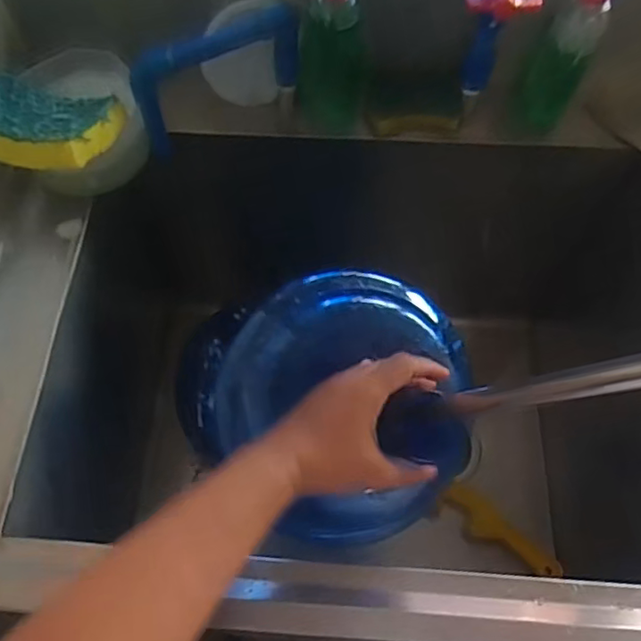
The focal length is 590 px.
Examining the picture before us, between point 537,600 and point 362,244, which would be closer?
point 537,600

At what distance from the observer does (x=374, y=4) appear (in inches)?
30.81

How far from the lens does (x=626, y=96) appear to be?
27.91 inches

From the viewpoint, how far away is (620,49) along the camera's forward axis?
2.265 feet

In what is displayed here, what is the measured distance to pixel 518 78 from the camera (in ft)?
2.294

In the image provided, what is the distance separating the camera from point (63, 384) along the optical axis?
1.887ft

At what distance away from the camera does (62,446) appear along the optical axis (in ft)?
1.853

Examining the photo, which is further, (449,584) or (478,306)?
(478,306)

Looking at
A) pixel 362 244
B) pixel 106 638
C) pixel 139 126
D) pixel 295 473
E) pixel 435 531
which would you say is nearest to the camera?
pixel 106 638

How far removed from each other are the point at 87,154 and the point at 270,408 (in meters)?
0.284

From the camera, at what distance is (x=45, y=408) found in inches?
20.88

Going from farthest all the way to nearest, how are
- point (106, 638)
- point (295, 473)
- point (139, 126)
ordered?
point (139, 126), point (295, 473), point (106, 638)

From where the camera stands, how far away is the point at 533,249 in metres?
0.885

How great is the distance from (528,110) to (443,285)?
35.2 centimetres

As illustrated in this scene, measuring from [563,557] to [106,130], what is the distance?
78.6 centimetres

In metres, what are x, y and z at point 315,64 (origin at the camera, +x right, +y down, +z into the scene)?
(-0.007, -0.273, 0.662)

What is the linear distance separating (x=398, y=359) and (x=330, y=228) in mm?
572

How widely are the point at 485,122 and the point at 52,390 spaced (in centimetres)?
56.6

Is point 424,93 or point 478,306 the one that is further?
point 478,306

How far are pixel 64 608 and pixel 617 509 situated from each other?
2.583 ft

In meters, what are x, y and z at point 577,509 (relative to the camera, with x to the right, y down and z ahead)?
(0.364, 0.270, 0.852)

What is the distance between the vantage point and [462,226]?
3.034ft

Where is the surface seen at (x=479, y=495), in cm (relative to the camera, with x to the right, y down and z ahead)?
(22.7, 25.2, 84.9)
